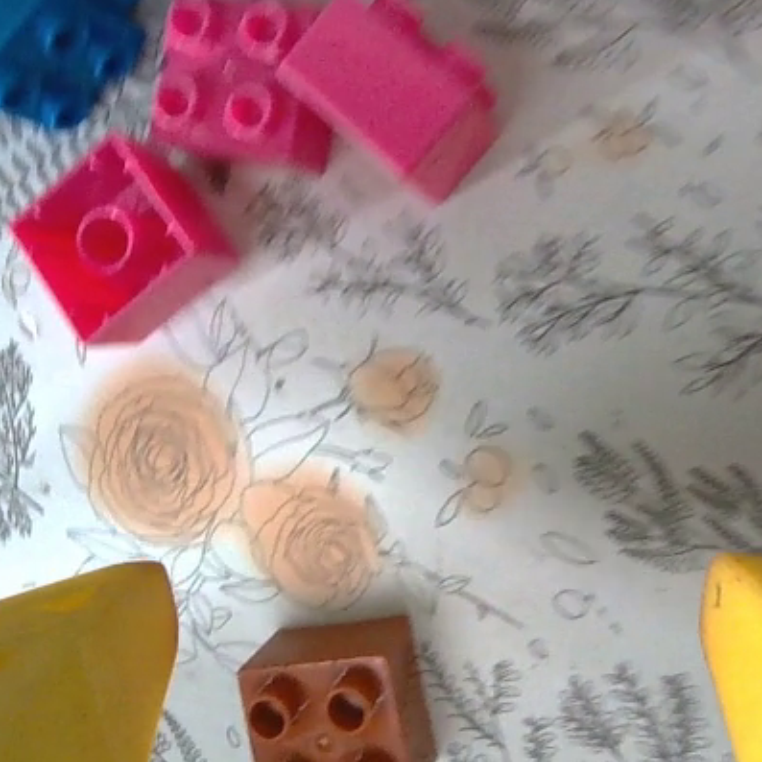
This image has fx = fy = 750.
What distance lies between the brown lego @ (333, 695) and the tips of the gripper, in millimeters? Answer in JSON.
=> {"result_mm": 64}
